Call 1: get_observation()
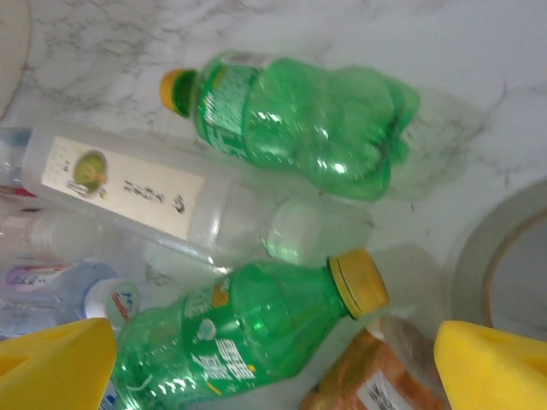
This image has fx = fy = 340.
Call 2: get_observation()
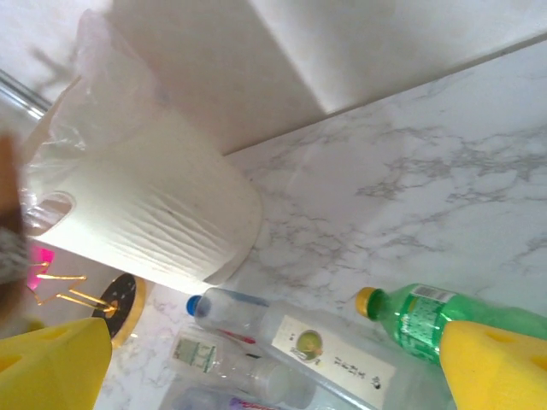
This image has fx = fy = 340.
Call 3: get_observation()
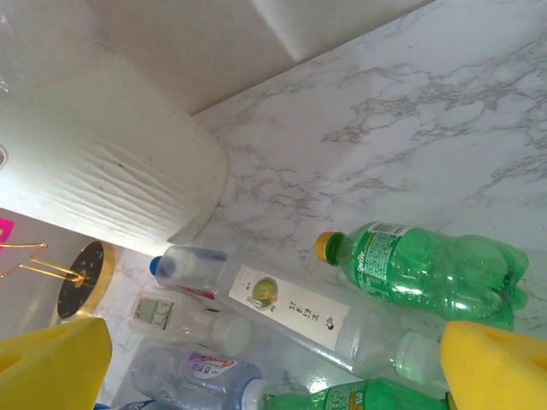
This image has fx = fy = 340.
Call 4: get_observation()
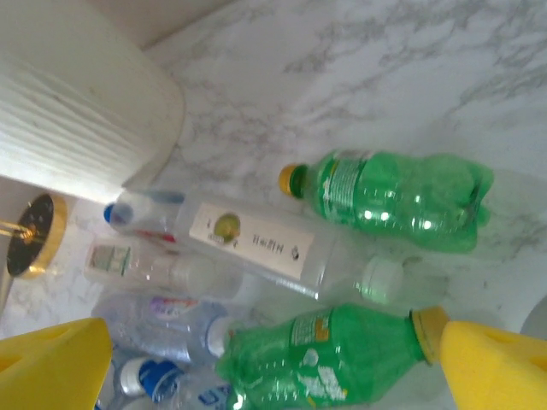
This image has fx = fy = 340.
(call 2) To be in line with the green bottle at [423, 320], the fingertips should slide eleven centimetres to the right.
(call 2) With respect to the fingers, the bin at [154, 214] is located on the left.
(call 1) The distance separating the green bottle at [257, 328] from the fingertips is six centimetres.
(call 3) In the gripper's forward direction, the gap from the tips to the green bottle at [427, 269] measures twelve centimetres.
